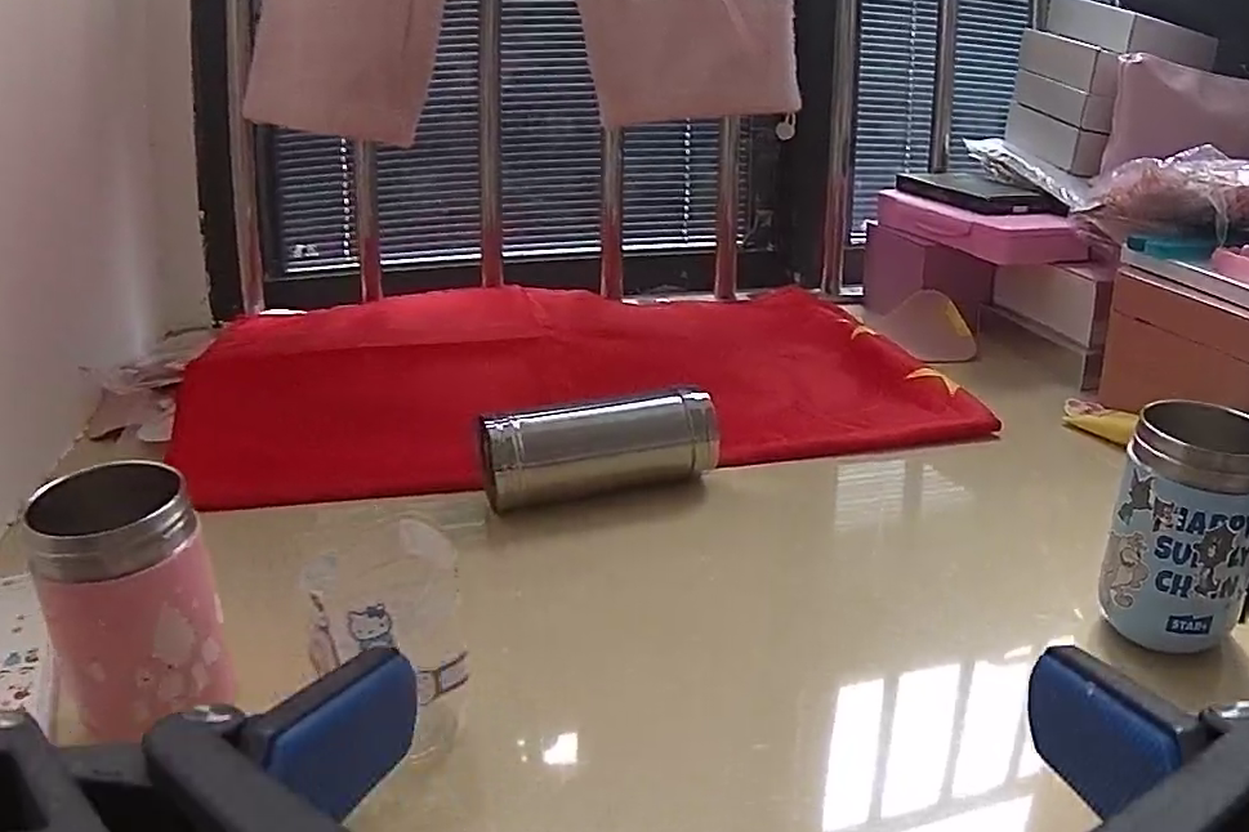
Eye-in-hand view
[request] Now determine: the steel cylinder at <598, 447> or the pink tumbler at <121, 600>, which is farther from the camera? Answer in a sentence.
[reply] Measured from the camera, the farther of the steel cylinder at <598, 447> and the pink tumbler at <121, 600> is the steel cylinder.
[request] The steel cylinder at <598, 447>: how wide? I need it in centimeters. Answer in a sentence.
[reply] The true width of the steel cylinder at <598, 447> is 5.5 centimeters.
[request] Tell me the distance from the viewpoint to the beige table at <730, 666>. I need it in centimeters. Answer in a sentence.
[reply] The camera is separated from the beige table at <730, 666> by 45.1 centimeters.
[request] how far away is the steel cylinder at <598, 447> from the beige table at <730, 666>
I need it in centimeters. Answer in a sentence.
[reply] From the beige table at <730, 666> to the steel cylinder at <598, 447> it is 18.7 centimeters.
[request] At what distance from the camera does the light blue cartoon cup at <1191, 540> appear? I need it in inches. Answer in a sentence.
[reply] From the lens, the light blue cartoon cup at <1191, 540> is about 16.5 inches away.
